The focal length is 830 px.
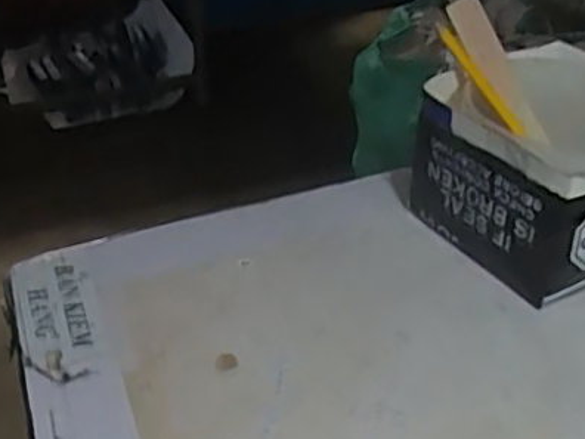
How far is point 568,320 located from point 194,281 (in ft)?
0.77

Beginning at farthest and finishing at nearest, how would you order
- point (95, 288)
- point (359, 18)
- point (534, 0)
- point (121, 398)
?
point (359, 18)
point (534, 0)
point (95, 288)
point (121, 398)

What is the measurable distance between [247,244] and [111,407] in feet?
0.52

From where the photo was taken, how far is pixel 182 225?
0.60m

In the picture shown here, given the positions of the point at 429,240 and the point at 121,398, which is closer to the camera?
the point at 121,398

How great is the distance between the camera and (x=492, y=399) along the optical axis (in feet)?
1.58

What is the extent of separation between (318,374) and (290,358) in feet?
0.07

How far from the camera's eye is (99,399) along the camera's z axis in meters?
0.47

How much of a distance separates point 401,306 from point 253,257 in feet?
0.34

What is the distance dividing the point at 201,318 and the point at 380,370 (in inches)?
4.52

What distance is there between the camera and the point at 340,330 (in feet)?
1.70

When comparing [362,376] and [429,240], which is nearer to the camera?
[362,376]

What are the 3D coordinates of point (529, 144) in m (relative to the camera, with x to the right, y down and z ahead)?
(0.138, -0.044, 0.501)

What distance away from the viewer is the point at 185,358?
1.633ft

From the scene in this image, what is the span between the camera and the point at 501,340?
20.36 inches

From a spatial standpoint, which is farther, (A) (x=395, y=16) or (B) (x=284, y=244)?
(A) (x=395, y=16)

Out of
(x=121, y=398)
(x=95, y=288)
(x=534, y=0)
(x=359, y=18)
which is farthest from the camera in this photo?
(x=359, y=18)

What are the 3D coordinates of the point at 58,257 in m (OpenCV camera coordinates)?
(-0.162, 0.027, 0.560)

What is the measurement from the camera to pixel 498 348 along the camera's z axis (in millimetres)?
512

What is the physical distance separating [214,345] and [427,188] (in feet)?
0.62

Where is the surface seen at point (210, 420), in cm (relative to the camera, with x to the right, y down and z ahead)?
(-4.6, 11.1, 46.0)

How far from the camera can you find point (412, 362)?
0.50 m

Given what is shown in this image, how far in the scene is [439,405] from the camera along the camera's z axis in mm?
476
